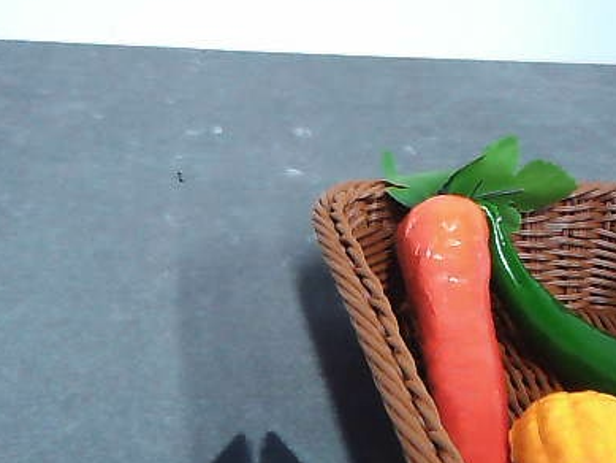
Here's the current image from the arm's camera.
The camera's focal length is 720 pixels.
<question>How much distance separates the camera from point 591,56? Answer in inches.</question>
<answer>31.9</answer>
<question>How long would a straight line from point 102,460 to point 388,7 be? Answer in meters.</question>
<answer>0.593</answer>
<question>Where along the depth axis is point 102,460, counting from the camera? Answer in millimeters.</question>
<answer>263</answer>
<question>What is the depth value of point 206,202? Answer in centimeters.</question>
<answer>45.1</answer>
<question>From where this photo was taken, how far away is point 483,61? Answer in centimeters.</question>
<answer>79.3</answer>
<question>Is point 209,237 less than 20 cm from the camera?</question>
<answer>no</answer>
